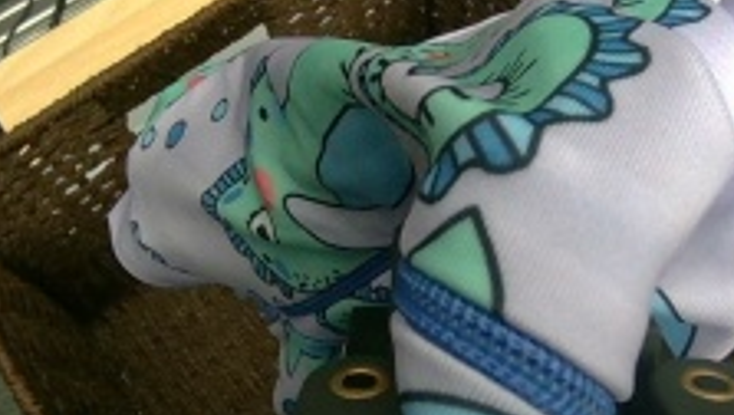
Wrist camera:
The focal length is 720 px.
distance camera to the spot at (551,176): 6.9 cm
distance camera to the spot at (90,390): 32.0 cm
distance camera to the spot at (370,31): 39.4 cm
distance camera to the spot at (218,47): 33.3 cm
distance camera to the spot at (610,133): 7.0 cm
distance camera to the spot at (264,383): 37.4 cm
